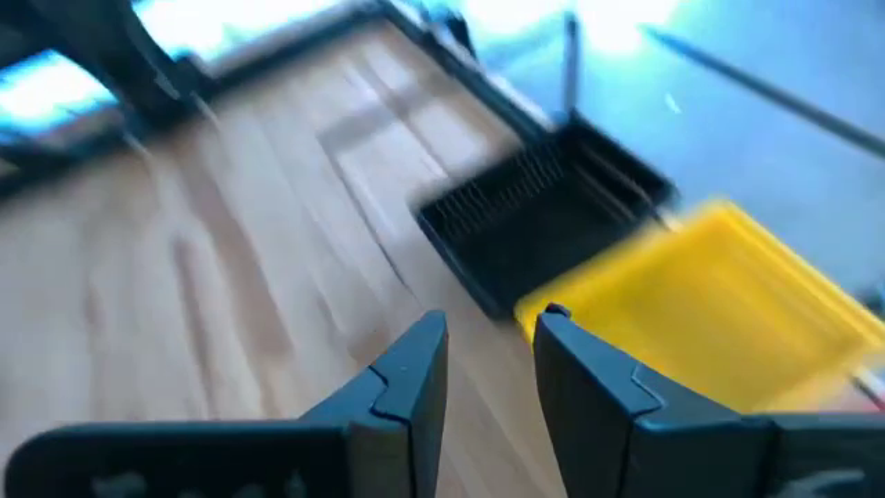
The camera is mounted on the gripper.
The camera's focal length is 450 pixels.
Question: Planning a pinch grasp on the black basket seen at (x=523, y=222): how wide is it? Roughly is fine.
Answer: I'd estimate 103mm.

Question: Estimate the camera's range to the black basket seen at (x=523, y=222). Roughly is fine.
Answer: About 379mm.

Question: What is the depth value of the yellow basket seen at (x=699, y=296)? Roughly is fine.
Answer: Its depth is about 315mm.

